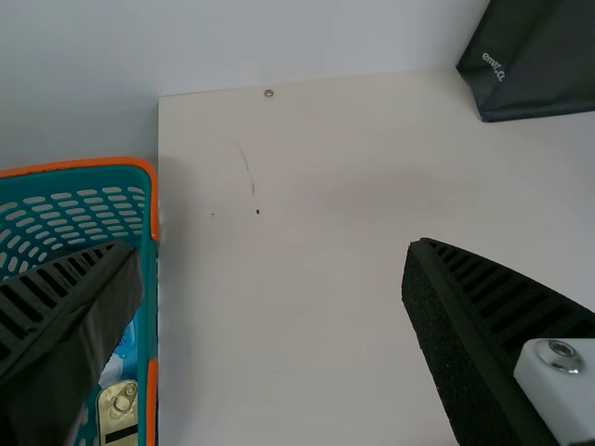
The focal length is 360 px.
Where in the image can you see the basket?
[147, 288]

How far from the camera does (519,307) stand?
3.15 inches

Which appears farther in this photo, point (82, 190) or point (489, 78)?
point (489, 78)

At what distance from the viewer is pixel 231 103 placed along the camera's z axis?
555mm

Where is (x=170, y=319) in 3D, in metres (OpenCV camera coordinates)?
(-0.144, 0.115, 0.409)

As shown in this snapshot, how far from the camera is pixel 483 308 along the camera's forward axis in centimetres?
8.2

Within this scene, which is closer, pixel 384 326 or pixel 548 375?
pixel 548 375

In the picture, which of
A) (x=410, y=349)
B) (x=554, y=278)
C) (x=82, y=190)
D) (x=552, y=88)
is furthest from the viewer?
(x=552, y=88)

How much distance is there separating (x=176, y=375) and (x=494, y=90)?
0.560m

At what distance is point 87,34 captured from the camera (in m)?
0.455

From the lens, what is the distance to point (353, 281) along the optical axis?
1.419 feet

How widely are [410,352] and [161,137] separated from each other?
435 mm

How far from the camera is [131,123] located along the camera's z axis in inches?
23.29

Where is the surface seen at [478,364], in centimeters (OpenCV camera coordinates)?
(3.6, 2.9, 7.1)

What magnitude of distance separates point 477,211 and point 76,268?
0.485 meters

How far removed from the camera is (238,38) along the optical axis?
0.497 metres

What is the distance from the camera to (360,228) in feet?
1.521

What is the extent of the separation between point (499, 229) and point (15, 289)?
50.3cm
